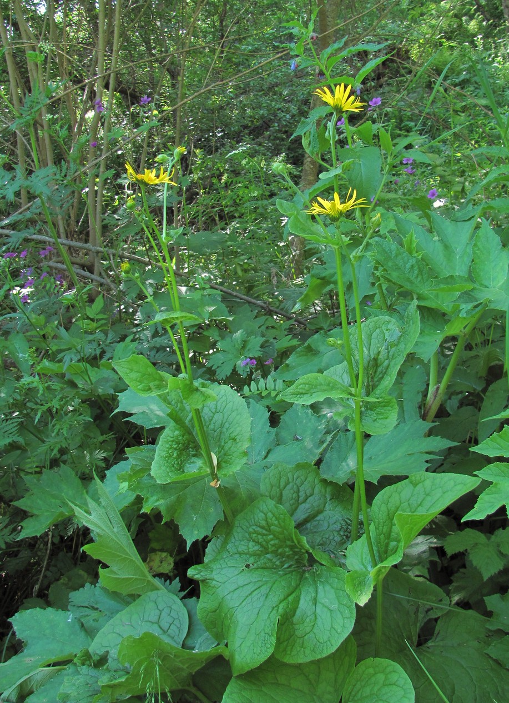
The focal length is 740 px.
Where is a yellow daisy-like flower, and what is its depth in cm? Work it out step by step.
Location: (336, 206)
Edges: (307, 212), (365, 200)
Size in pixels = sqrt((365 - 307)**2 + (212 - 200)**2) = 59 px
Actual size ~ 6.1 cm
Distance from the camera = focal length * actual size / size in pixels = 740 * 6.1 / 59 = 76.5 cm
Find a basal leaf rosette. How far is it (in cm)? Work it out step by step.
Location: (272, 593)
Edges: (230, 528), (317, 658)
Size in pixels = sqrt((317 - 230)**2 + (658 - 528)**2) = 156 px
Actual size ~ 17.9 cm
Distance from the camera = focal length * actual size / size in pixels = 740 * 17.9 / 156 = 84.9 cm
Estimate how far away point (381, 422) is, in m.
0.811
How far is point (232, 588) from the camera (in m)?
0.865
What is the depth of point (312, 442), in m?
1.050
